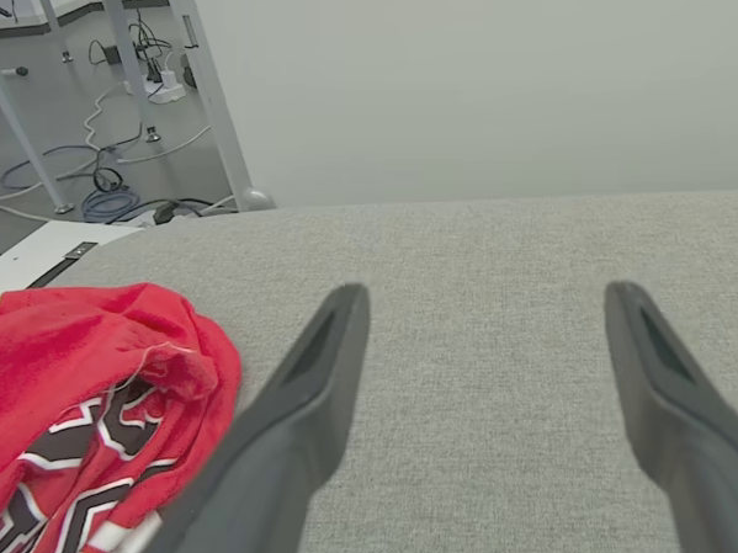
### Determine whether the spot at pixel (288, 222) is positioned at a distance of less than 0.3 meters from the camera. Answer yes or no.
No

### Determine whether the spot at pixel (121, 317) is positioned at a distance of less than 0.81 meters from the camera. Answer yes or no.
Yes

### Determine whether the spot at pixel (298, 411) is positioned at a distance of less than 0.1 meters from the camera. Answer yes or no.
Yes

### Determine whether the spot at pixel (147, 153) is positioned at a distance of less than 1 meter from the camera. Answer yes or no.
No

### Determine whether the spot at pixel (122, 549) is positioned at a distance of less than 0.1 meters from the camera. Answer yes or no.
No

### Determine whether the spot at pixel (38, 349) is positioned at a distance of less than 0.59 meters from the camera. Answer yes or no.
Yes

